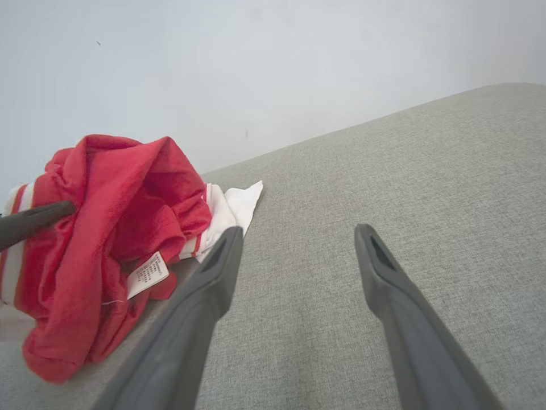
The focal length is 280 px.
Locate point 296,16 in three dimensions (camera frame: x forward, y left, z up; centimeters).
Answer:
(51.9, -4.4, 33.9)

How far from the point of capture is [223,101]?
1.972 ft

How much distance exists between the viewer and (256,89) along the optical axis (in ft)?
1.920

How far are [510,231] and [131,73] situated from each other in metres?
0.665

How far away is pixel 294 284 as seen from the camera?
0.646 ft

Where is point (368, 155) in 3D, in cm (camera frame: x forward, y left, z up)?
(31.1, -10.9, 5.7)

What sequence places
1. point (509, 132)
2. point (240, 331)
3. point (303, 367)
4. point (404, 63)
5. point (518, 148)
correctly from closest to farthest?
point (303, 367)
point (240, 331)
point (518, 148)
point (509, 132)
point (404, 63)

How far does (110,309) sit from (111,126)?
1.796ft

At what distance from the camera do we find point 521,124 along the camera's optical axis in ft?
0.845

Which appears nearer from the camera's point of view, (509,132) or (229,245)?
(229,245)

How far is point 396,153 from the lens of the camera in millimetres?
291

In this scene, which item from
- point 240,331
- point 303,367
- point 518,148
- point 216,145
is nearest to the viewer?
point 303,367

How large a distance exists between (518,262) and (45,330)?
30.7 cm

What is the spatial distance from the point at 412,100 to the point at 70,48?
67.1 centimetres

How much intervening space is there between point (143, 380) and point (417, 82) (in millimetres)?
647

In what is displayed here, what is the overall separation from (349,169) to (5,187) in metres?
0.843

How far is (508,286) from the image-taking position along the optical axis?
0.138 metres

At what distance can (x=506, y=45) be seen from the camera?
49.2 centimetres

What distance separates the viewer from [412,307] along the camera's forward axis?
0.066m

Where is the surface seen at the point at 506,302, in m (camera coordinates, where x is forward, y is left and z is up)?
(0.133, -0.129, -0.053)

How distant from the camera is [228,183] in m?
0.388

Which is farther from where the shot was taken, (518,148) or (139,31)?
(139,31)

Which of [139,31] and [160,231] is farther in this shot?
[139,31]
